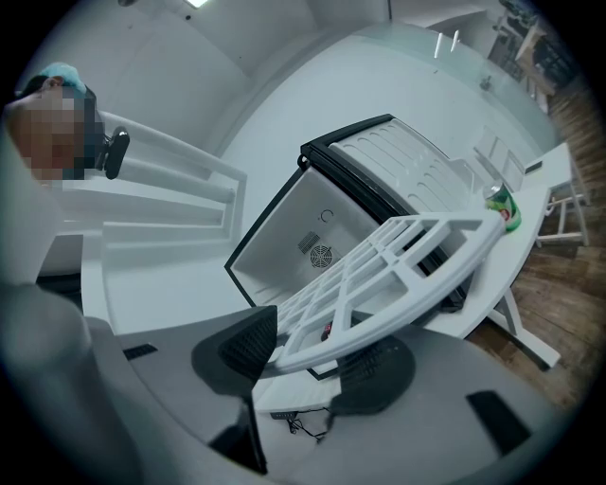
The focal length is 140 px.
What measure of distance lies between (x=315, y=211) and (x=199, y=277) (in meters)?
0.794

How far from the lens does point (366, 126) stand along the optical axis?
12.87 inches

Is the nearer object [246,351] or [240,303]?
[246,351]

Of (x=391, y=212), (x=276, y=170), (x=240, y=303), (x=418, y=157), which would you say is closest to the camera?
(x=391, y=212)

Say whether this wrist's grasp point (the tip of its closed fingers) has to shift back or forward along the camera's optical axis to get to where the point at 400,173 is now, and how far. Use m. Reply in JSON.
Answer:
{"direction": "forward", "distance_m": 0.168}

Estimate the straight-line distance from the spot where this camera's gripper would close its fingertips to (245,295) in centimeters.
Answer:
35.4

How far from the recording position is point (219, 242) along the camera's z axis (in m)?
1.090

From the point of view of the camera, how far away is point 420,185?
267 millimetres

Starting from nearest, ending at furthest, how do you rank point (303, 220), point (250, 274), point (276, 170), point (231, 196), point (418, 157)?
point (418, 157) < point (250, 274) < point (303, 220) < point (276, 170) < point (231, 196)

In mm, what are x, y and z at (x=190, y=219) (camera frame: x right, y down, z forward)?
(-927, -155, 979)

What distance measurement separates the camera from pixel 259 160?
105.5 cm

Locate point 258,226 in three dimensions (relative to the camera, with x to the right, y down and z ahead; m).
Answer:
(-0.123, -0.031, 0.375)

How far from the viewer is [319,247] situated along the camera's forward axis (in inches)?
20.48

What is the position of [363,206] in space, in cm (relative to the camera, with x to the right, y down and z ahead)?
(12.4, -6.6, 28.5)

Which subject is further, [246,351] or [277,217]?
[277,217]

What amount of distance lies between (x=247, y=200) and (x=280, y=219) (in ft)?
2.713

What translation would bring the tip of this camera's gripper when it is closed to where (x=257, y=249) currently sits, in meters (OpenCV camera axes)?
(-0.143, -0.017, 0.332)

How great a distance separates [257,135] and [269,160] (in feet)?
1.191

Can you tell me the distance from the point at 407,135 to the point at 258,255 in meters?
0.634

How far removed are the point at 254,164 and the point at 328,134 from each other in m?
0.994

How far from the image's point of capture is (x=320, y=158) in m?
0.272

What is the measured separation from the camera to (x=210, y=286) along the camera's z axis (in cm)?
75.7

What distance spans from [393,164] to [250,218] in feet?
3.302

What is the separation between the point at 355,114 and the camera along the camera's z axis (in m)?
0.755

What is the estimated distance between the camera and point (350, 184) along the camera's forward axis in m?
0.256

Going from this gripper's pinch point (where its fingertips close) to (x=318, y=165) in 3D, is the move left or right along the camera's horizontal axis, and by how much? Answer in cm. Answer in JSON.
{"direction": "right", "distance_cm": 3.8}
